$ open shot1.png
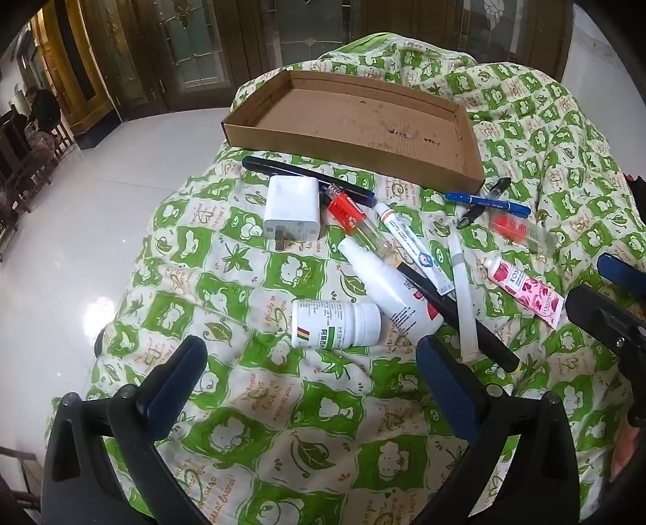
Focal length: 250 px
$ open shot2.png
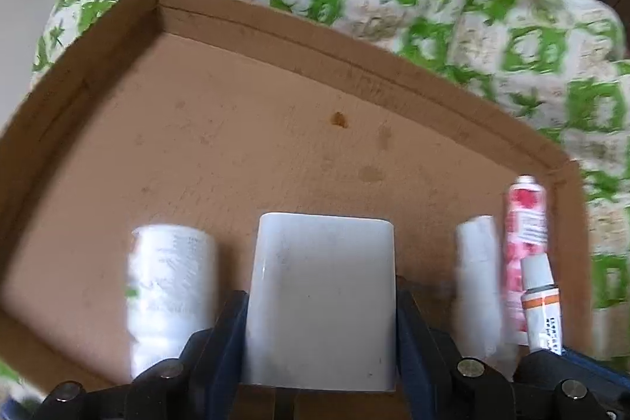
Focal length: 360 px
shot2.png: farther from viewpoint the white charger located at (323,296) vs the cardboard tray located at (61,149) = cardboard tray
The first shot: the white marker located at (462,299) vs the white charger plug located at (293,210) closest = white marker
